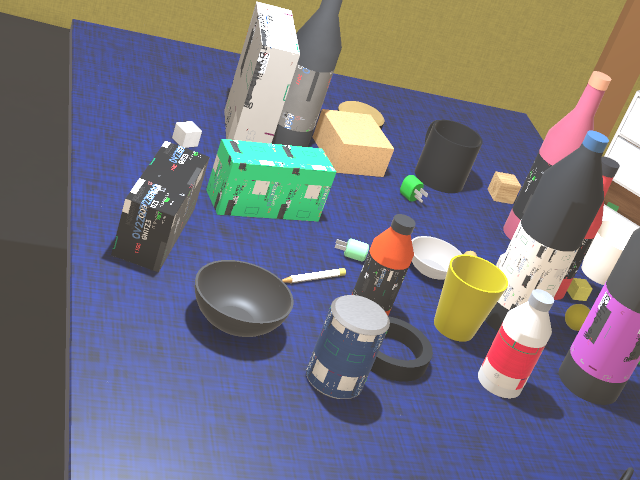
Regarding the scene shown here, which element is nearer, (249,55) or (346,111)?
(249,55)

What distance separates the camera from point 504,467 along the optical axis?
1.383 meters

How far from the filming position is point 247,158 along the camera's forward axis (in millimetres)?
1630

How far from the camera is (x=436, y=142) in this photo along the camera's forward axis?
6.234 feet

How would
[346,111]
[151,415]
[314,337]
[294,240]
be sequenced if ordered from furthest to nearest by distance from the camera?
[346,111], [294,240], [314,337], [151,415]

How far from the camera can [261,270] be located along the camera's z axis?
1487mm

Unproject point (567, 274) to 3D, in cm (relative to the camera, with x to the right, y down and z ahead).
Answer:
(37.3, 5.2, 172.4)

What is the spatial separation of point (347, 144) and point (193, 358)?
59.0cm

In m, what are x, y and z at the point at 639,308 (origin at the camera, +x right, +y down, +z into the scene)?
(0.410, 0.088, 1.469)

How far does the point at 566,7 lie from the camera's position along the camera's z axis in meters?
4.110

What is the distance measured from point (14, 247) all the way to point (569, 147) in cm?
161.3

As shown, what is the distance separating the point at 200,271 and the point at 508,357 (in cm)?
40.9

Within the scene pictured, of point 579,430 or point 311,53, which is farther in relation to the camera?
point 311,53

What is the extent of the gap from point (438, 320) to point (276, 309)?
246 mm

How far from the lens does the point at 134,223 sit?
1.464 m

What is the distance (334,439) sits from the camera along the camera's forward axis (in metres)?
1.331

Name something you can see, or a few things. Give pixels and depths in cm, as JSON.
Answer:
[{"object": "bowl", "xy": [433, 256], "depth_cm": 173.0}, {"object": "box", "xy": [353, 143], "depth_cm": 185.1}]

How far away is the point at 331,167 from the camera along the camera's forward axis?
168.5cm
